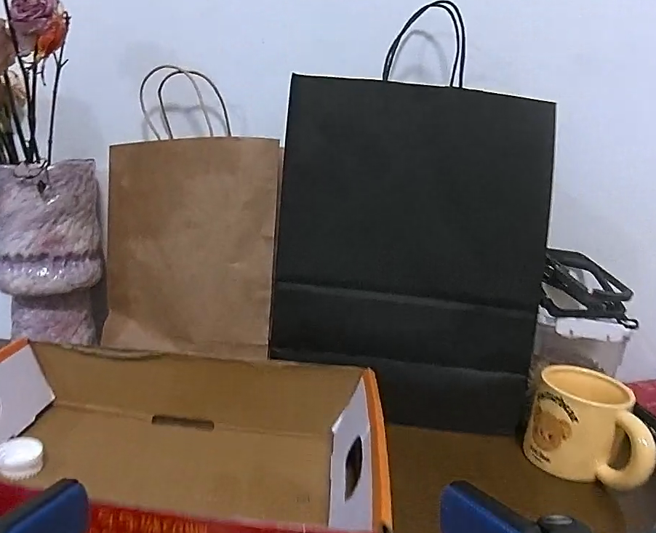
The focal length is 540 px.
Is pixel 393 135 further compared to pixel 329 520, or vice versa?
pixel 393 135

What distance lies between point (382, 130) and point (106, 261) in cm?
35.8

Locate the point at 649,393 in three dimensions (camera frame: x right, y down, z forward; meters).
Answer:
(0.383, 0.131, 0.544)

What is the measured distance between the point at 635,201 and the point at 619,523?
38.1 cm

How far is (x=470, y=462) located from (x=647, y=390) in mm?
276

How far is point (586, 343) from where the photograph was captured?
0.496m

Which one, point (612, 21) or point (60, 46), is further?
point (612, 21)

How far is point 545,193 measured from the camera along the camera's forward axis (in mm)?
475

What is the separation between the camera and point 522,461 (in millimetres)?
458

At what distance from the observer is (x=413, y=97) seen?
19.17 inches

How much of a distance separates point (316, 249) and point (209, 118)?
0.227 m

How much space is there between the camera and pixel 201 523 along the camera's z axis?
23.6 centimetres

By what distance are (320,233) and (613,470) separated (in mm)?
346

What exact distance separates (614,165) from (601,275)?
137mm

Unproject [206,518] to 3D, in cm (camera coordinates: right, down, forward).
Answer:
(-5.8, 12.1, 23.6)

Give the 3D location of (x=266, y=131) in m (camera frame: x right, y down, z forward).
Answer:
(-0.067, -0.156, 0.606)

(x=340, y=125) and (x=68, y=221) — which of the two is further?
(x=68, y=221)

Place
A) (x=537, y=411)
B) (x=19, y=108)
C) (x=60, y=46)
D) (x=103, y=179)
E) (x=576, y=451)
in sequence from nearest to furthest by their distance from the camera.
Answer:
(x=60, y=46)
(x=576, y=451)
(x=537, y=411)
(x=19, y=108)
(x=103, y=179)

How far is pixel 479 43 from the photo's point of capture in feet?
1.852

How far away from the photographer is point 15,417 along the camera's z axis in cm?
40.6

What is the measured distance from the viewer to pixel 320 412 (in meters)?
0.467

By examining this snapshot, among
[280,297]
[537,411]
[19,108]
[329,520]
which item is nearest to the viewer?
[329,520]

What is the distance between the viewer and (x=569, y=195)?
23.00 inches
